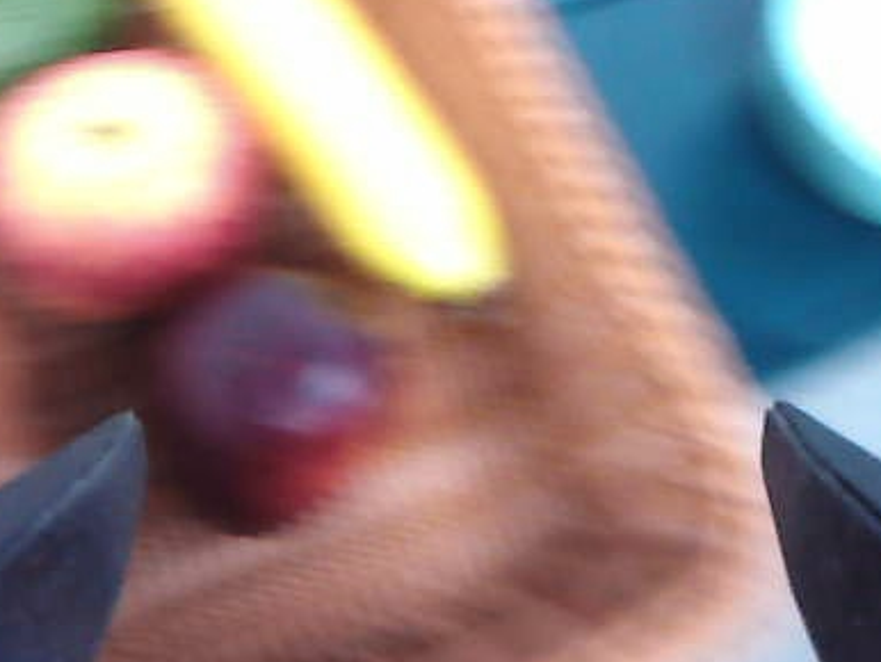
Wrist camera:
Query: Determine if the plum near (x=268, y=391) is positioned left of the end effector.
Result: yes
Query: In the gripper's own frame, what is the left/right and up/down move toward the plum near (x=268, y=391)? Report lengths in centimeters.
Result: Move 4.4cm to the left and 5.5cm down.
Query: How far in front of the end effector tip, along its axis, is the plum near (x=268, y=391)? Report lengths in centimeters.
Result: Something like 10.0cm.
